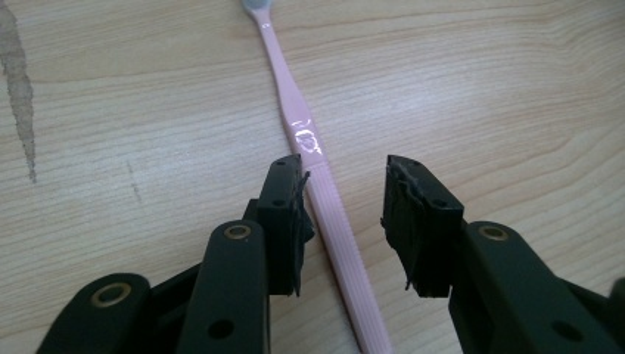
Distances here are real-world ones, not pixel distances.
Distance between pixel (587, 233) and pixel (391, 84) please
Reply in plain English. Between pixel (587, 233) and pixel (391, 84), the distance is 0.121 m.
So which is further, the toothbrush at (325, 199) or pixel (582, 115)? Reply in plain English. Between the toothbrush at (325, 199) and pixel (582, 115), the greater distance from the camera belongs to pixel (582, 115).
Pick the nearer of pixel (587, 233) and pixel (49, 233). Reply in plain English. Of pixel (587, 233) and pixel (49, 233), the shallower in depth is pixel (49, 233).
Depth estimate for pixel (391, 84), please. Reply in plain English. The distance between the camera and pixel (391, 84) comes out to 0.151 m.
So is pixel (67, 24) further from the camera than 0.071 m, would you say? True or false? True.
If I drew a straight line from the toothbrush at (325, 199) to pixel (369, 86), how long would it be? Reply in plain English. The vector from the toothbrush at (325, 199) to pixel (369, 86) has a length of 0.057 m.
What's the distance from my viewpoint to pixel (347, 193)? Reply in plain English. The z-distance from the camera to pixel (347, 193) is 0.141 m.
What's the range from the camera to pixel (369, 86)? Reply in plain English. Pixel (369, 86) appears at a camera distance of 0.149 m.
